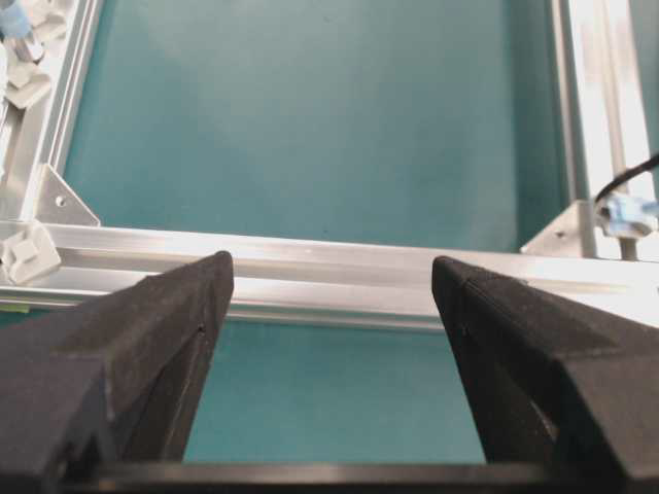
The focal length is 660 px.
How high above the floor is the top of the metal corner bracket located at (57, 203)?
The top of the metal corner bracket located at (57, 203) is 2.2 centimeters above the floor.
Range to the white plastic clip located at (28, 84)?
The estimated depth of the white plastic clip located at (28, 84) from the camera is 29.1 centimeters.
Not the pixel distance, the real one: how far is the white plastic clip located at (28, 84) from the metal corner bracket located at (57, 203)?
The straight-line distance between the white plastic clip located at (28, 84) and the metal corner bracket located at (57, 203) is 5.6 centimeters.
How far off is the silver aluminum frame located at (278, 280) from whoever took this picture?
The photo places the silver aluminum frame located at (278, 280) at a depth of 27.1 centimeters.
